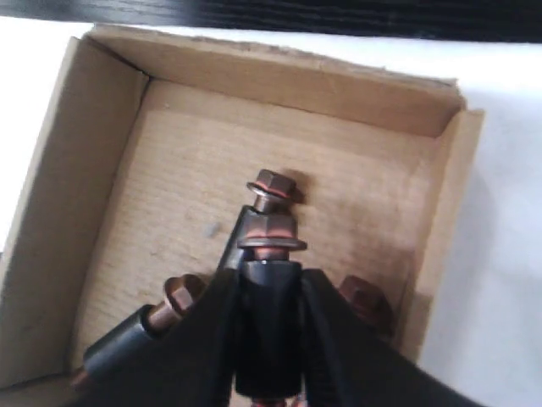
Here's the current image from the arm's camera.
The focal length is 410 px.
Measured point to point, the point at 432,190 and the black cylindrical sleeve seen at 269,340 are 8 cm apart.
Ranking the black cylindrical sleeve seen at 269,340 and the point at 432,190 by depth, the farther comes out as the point at 432,190.
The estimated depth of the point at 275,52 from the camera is 14 cm.
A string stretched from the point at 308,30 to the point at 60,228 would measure 14 cm.
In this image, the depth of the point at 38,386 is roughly 18 cm.
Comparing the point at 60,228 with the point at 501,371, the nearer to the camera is the point at 501,371.
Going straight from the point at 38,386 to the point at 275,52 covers 18 cm.
